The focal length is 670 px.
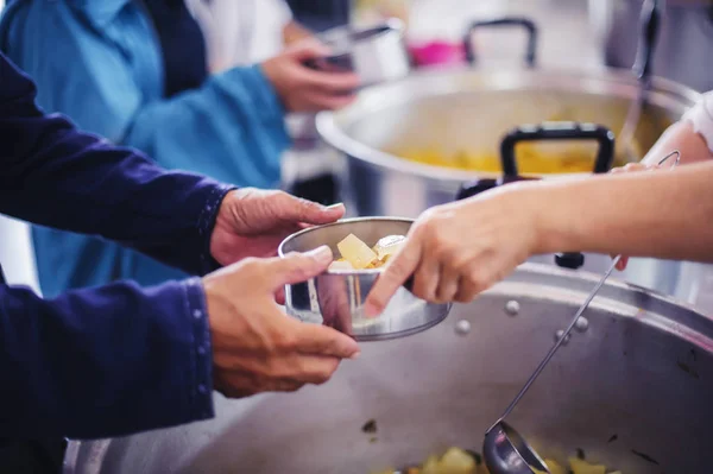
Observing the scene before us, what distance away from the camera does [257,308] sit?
54 cm

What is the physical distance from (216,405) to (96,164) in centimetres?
34

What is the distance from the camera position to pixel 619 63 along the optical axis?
225 centimetres

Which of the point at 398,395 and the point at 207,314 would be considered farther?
the point at 398,395

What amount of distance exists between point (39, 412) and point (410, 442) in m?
0.55

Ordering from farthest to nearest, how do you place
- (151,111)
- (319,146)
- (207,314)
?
(319,146) > (151,111) > (207,314)

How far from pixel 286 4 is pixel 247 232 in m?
1.85

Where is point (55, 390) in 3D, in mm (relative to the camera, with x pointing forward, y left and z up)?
(504, 228, -116)

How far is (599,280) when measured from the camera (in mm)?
801

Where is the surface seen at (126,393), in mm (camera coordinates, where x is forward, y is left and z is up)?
(517, 178, -122)

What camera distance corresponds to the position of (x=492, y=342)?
89cm

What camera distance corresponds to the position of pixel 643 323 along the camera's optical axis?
2.53 feet

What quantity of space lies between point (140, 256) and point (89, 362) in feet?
2.46

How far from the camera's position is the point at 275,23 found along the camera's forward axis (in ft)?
6.15

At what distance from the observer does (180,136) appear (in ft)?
4.18

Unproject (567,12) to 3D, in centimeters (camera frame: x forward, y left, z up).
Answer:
(578, -183, 195)

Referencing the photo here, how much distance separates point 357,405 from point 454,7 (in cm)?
490

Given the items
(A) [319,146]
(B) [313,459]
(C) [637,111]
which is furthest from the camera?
(A) [319,146]

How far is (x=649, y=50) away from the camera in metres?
1.41

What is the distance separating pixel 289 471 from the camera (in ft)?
2.89

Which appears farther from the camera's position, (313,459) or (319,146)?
(319,146)

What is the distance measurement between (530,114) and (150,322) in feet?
4.54

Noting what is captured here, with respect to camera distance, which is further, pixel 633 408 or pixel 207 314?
pixel 633 408
